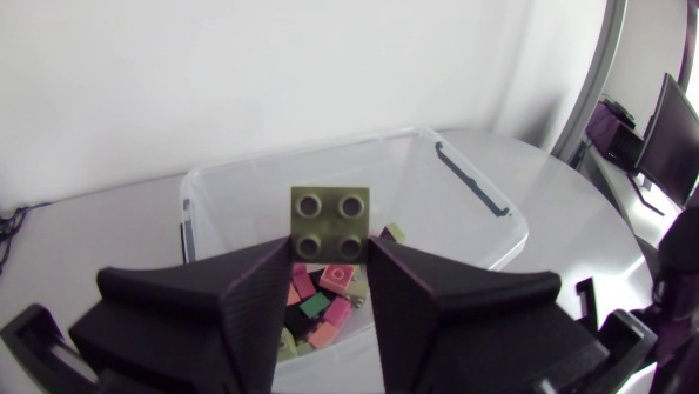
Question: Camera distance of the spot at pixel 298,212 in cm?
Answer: 9.8

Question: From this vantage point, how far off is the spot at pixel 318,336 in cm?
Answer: 26.0

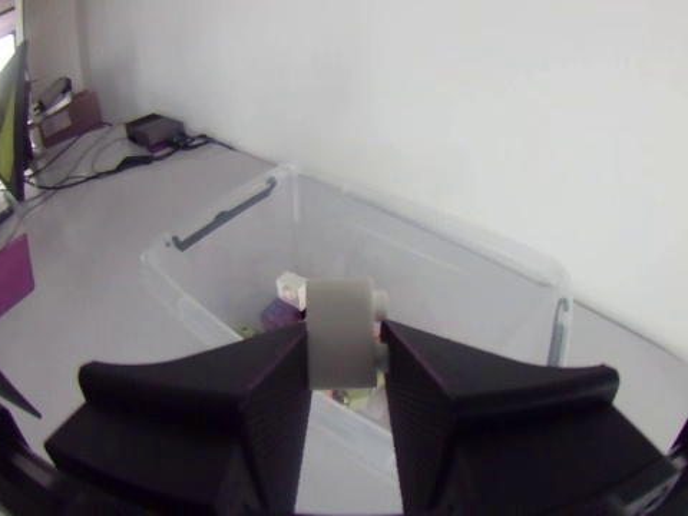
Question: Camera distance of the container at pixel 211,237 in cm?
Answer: 26.1

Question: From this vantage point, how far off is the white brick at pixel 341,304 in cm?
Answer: 10.1

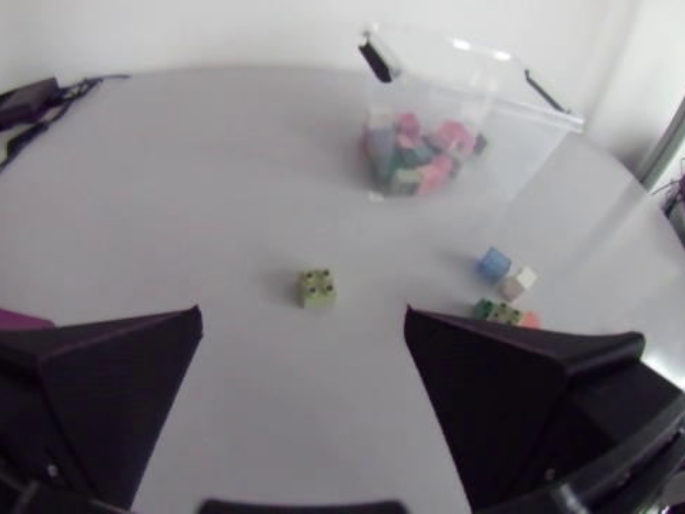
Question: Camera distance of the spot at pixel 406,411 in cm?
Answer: 26.8

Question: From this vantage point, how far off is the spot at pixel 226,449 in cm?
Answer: 22.4

